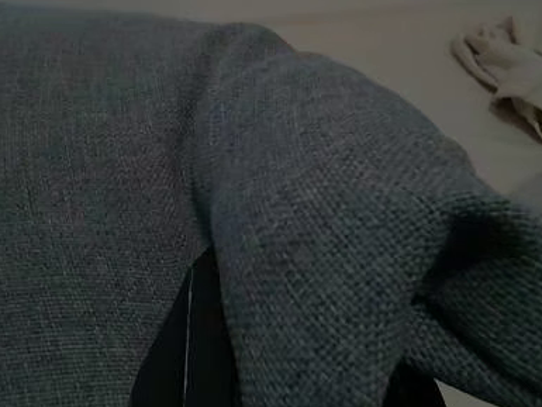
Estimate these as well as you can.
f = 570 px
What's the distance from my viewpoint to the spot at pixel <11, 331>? 9.5 cm.
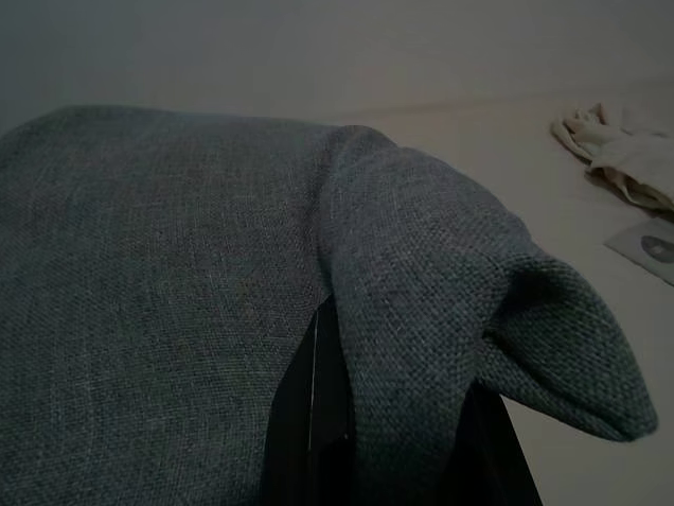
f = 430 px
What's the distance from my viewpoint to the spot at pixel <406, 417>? 6.2 cm.
